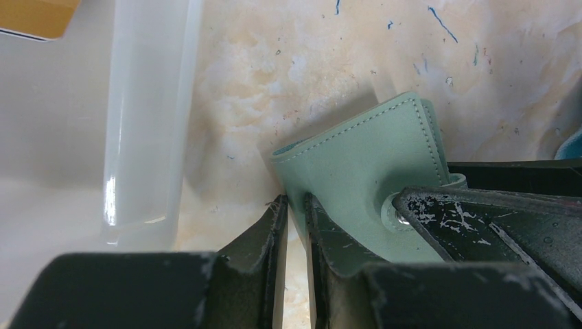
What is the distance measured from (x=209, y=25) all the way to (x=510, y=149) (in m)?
0.180

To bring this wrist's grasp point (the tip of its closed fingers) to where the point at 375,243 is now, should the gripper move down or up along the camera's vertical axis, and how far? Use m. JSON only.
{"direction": "down", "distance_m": 0.020}

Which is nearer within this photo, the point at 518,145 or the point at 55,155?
the point at 55,155

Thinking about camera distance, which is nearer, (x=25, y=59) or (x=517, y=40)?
(x=25, y=59)

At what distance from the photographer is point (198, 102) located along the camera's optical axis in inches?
5.30

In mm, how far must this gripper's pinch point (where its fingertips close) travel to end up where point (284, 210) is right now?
20

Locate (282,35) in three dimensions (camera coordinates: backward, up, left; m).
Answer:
(-0.135, 0.059, 0.006)

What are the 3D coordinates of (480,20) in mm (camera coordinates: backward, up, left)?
(-152, 75, -96)

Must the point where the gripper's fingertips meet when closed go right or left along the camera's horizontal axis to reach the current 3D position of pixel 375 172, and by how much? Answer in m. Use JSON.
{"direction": "right", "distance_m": 0.037}

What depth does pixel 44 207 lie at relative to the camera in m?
0.130

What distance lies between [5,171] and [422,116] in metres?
0.180

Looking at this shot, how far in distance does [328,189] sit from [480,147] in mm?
99

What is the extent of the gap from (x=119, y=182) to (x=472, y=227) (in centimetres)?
15.1

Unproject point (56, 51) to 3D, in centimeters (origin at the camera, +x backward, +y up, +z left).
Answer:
(-11.7, 4.5, 9.6)

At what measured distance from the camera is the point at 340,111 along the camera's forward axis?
14.9cm

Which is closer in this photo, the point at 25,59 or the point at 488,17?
the point at 25,59

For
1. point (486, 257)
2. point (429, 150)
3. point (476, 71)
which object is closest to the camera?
point (486, 257)

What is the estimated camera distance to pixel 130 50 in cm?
12.3

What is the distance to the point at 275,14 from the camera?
13.2 centimetres

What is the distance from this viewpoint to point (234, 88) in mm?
136

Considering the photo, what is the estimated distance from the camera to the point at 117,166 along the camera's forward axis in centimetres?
13.2

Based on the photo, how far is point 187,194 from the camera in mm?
144

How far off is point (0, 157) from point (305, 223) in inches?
5.27

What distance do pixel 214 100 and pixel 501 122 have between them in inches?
6.28

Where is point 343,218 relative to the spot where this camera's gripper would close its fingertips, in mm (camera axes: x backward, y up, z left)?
(3, -8, -23)

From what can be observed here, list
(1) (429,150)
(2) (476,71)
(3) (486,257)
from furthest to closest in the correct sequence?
(2) (476,71), (1) (429,150), (3) (486,257)

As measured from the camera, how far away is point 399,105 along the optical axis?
5.14 inches
